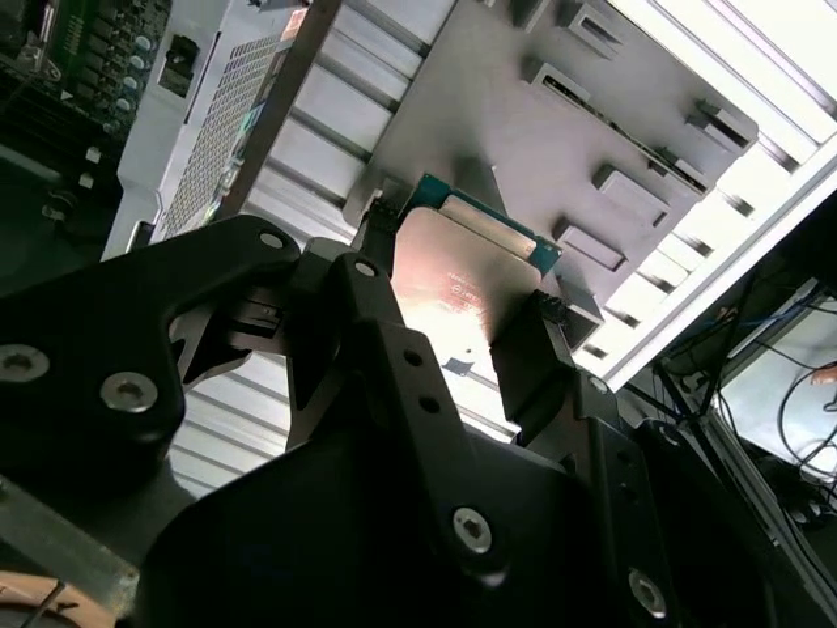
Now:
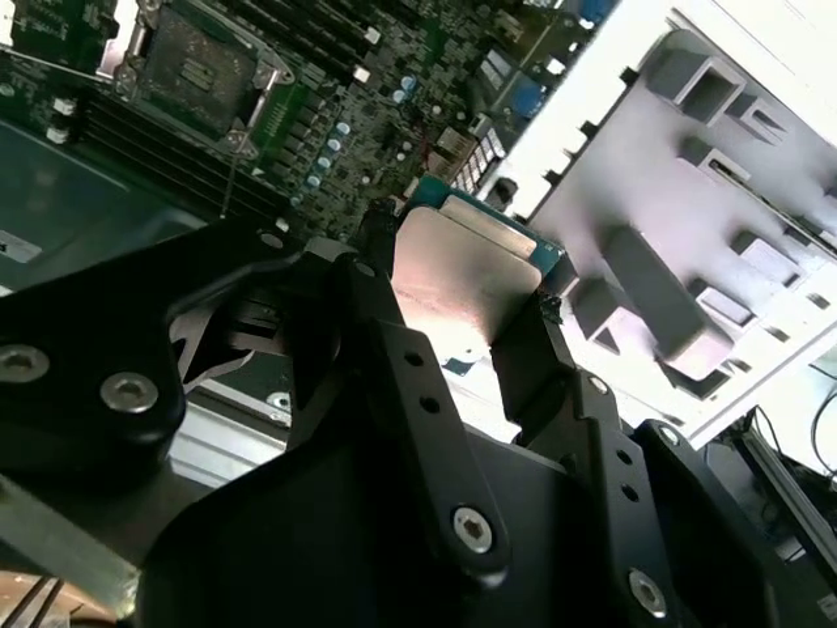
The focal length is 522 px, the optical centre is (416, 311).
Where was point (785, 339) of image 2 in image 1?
[670, 290]
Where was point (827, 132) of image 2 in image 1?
[678, 52]
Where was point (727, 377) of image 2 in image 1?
[596, 325]
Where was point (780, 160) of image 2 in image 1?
[631, 82]
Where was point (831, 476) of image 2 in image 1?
[799, 465]
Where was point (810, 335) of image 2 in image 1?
[693, 285]
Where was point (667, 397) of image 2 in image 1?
hidden
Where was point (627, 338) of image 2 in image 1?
hidden
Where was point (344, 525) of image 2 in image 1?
on the gripper
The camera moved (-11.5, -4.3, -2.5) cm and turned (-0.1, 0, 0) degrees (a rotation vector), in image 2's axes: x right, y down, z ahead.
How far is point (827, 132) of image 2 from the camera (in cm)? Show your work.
In image 1: (678, 52)
Lens distortion: small
With the camera's turn undone = (678, 52) rotated by (0.1, 0, 0) degrees = (678, 51)
Shift in x = 678 - 827 = -149 px
Pixels from centre = 678 - 416 = 262 px
Depth = (focal length * move right - pixels from centre * move ahead) / shift = (522 * (-11.5) - 262 * (-2.5)) / (-149) = (-6003 - (-655)) / (-149) = -5348 / (-149) = 35.9 cm
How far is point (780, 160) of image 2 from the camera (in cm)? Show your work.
In image 1: (631, 82)
Lens distortion: small
With the camera's turn undone = (631, 82) rotated by (0.1, 0, 0) degrees = (631, 81)
Shift in x = 631 - 780 = -149 px
Pixels from centre = 631 - 416 = 215 px
Depth = (focal length * move right - pixels from centre * move ahead) / shift = (522 * (-11.5) - 215 * (-2.5)) / (-149) = (-6003 - (-537.5)) / (-149) = -5465.5 / (-149) = 36.7 cm
